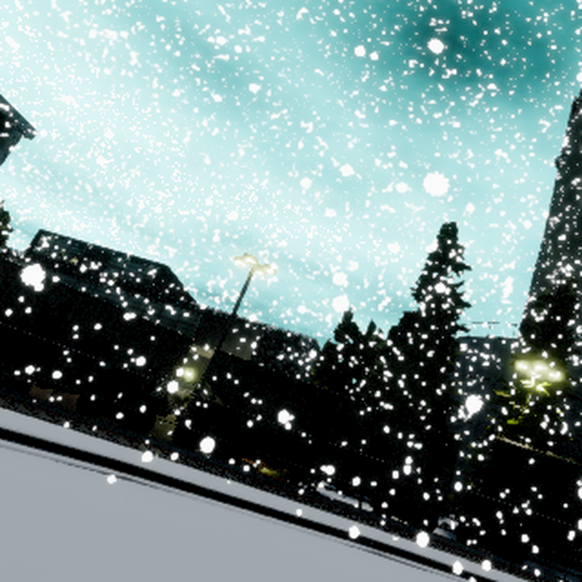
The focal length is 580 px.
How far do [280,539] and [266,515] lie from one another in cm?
309

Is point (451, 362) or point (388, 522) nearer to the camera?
point (388, 522)

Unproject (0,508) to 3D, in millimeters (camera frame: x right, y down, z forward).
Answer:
(-2665, 1970, 6715)

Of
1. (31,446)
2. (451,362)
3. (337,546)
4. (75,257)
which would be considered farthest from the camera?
(75,257)

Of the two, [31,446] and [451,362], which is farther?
[451,362]

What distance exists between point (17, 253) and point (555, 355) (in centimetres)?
3560

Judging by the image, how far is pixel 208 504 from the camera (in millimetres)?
13661

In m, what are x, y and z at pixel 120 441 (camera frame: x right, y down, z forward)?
(-5.24, 4.62, 21.84)

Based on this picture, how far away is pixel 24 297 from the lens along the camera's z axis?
24695 mm

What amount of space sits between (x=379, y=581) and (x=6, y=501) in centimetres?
632

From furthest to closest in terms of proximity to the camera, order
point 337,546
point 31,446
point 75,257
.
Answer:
point 75,257
point 337,546
point 31,446

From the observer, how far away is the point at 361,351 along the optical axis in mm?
50741

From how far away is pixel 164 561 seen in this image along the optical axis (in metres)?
6.74

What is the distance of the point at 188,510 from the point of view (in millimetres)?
11622

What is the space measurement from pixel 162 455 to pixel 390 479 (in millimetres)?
10857

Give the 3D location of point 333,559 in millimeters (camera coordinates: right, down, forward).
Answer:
(955, 4664, 11573)

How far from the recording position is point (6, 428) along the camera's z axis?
1204 cm

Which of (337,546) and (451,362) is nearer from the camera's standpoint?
(337,546)

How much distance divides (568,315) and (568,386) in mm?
4078

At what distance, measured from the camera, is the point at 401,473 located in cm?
2788

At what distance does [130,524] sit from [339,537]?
8.58 meters

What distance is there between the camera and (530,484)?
89.6 feet

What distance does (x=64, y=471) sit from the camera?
11.2m
